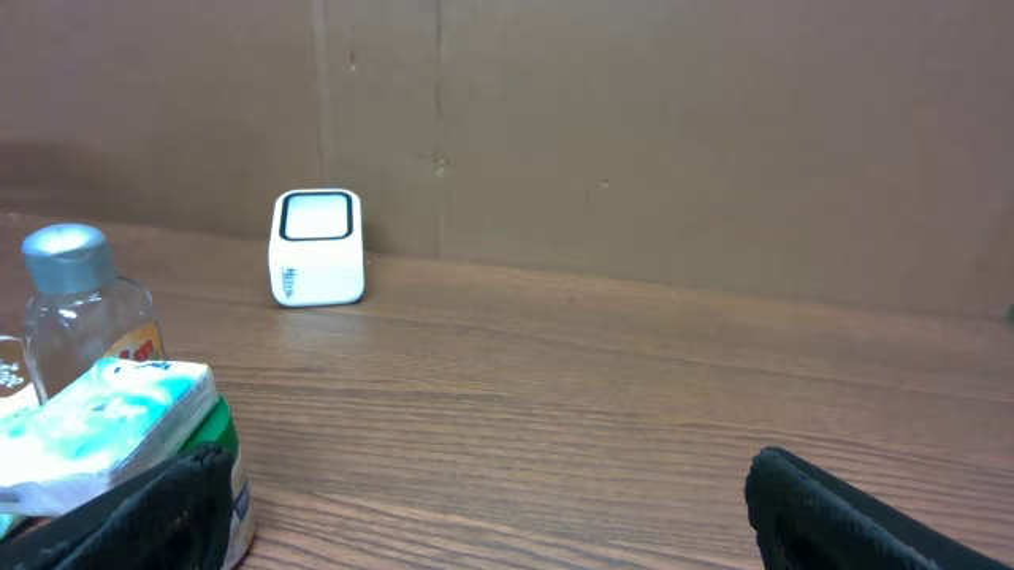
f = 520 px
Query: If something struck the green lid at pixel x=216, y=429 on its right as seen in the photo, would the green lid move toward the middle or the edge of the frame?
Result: the edge
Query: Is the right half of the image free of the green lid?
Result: yes
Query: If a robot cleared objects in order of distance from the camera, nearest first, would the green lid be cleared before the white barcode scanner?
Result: yes
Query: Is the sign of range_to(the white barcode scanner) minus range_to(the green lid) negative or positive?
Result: positive
